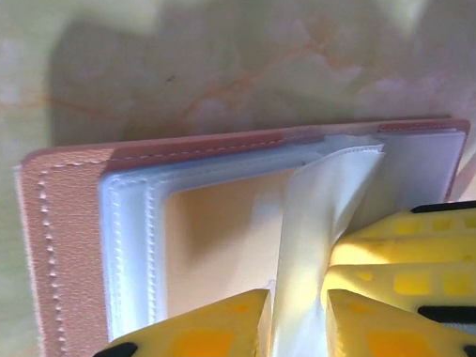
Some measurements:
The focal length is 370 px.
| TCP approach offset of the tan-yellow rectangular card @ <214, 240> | 0.3 inches. |
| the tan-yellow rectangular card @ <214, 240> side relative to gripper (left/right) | Left. |
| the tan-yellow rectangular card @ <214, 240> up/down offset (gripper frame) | Up by 0.3 inches. |
